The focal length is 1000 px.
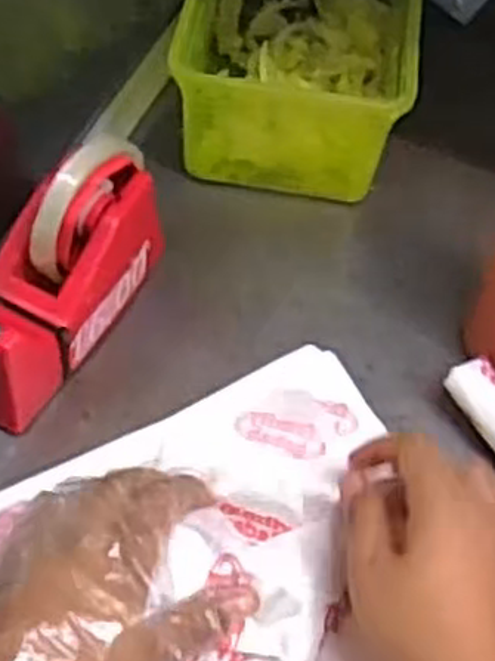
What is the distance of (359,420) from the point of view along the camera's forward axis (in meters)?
0.586

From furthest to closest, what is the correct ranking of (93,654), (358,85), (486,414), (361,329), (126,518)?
1. (358,85)
2. (361,329)
3. (486,414)
4. (126,518)
5. (93,654)

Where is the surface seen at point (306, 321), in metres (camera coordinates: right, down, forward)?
(0.037, -0.006, 0.631)

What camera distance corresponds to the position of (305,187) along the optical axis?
2.244ft

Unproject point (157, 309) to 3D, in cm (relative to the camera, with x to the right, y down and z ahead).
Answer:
(-5.7, -1.3, 63.1)

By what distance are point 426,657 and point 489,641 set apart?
29mm

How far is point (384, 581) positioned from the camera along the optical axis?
1.497 ft

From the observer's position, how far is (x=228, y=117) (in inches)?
25.96

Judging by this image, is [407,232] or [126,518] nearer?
[126,518]

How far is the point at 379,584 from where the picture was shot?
0.457 meters

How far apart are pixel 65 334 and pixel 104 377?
0.174ft

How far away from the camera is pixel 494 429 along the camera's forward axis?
568mm

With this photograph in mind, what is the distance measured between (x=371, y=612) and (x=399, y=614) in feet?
0.045

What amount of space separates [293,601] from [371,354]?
18.3 centimetres

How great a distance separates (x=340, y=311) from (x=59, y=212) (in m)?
0.192

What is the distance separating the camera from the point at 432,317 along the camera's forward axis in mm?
628

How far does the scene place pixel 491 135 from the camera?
31.18 inches

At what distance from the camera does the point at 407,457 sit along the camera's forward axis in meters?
0.488

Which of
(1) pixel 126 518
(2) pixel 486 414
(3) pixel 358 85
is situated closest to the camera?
(1) pixel 126 518

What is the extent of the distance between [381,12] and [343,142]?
0.138m

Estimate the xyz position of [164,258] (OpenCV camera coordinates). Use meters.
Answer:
(-0.054, -0.047, 0.653)

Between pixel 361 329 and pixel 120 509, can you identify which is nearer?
pixel 120 509

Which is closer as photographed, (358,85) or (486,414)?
(486,414)
